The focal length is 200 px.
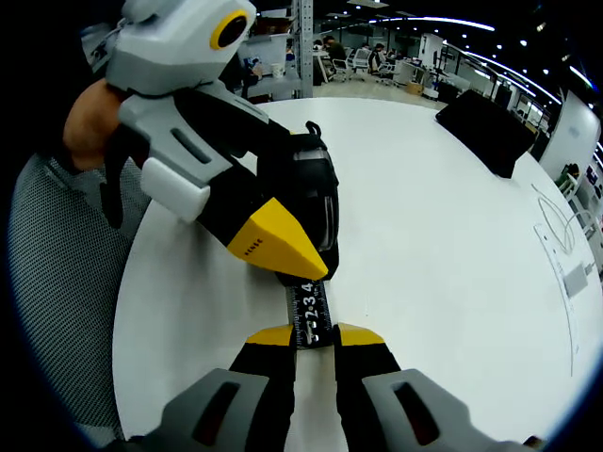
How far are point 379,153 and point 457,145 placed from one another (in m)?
0.217

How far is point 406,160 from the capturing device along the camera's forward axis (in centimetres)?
24.3

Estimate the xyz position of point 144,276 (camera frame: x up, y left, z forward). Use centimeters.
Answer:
(-4.4, 16.2, 14.4)

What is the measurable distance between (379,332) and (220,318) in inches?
4.50

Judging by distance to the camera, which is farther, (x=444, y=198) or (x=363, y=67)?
(x=363, y=67)

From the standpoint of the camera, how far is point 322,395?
0.095 m

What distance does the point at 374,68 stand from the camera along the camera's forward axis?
3.479 m

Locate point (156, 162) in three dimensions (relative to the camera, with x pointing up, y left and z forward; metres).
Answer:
(0.029, 0.064, 0.062)

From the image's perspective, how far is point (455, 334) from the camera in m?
0.110

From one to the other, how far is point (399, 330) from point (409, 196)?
0.143m

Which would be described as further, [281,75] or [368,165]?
[281,75]

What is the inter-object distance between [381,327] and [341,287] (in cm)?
4.2

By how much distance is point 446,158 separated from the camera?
0.840 feet

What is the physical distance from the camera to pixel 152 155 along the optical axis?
0.200 ft

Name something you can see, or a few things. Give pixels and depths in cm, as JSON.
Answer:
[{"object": "blade", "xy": [309, 315], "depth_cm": 11.3}]

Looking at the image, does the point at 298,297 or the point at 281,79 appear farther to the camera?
the point at 281,79

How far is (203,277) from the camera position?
14.7cm

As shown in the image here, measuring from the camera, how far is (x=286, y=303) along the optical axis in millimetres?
132
